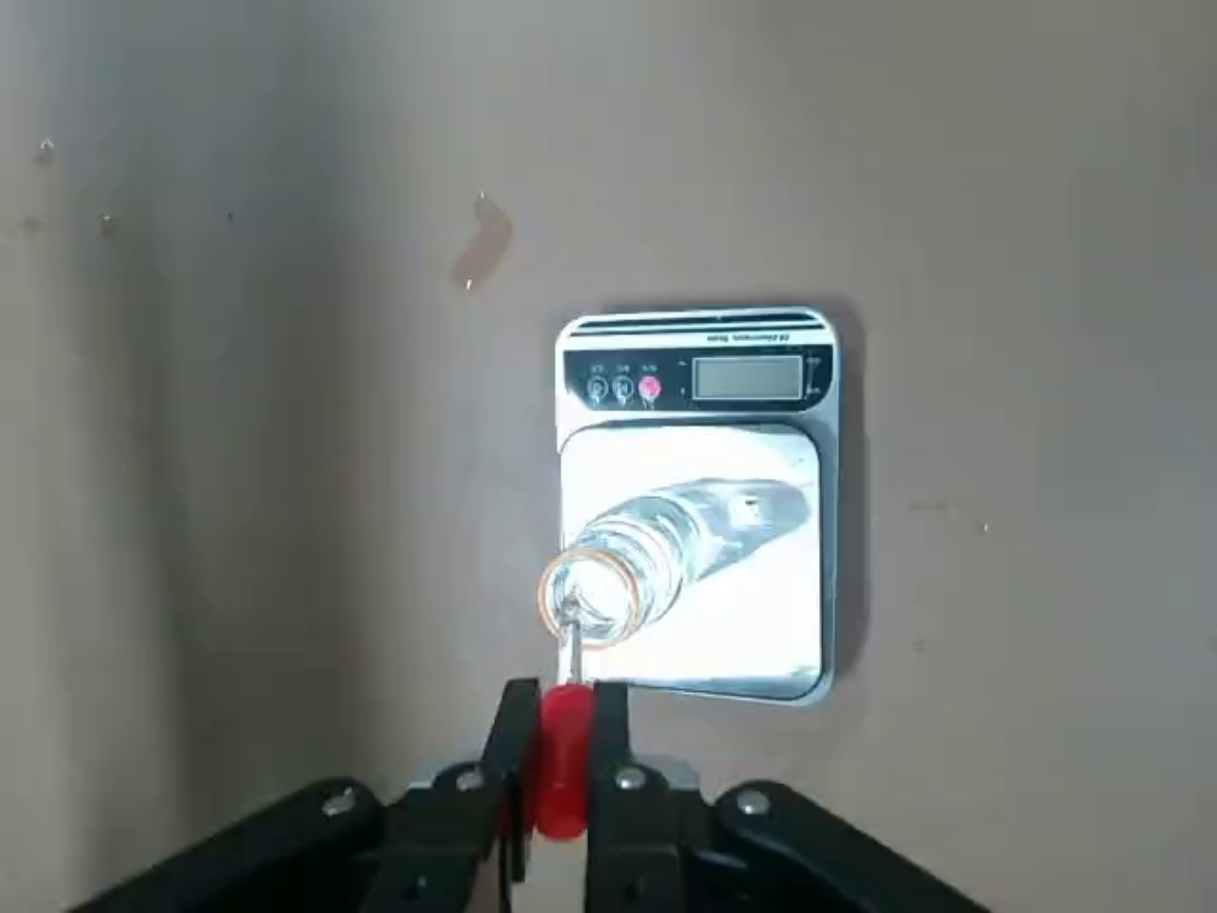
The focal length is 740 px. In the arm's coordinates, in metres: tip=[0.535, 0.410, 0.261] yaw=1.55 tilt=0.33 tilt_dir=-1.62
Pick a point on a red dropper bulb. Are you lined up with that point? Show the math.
Red dropper bulb: at (565, 761)
Spot straight below the gripper: (741, 522)
Error right in the picture ≈ 0.008 m, ignoring height (the point only appears left of the landing spot because of the viewpoint)
Error up in the picture ≈ 0.002 m
Picture right, in the arm's axes = (cos(yaw), sin(yaw)) = (cos(1.55), sin(1.55)) = (0.021, 1.000)
Picture up, in the arm's axes = (-sin(yaw), cos(yaw)) = (-1.000, 0.021)
Move = error right · picture right + error up · picture up = 0.008 · (0.021, 1.000) + 0.002 · (-1.000, 0.021) = (-0.002, 0.008) m
New position = tip + move = (0.535, 0.410) + (-0.002, 0.008) = (0.533, 0.418) m
Distance to move = √((-0.002)² + 0.008²) = 0.008 m
Lined up (within 0.02 m)? 0.008 < 0.02, so yes
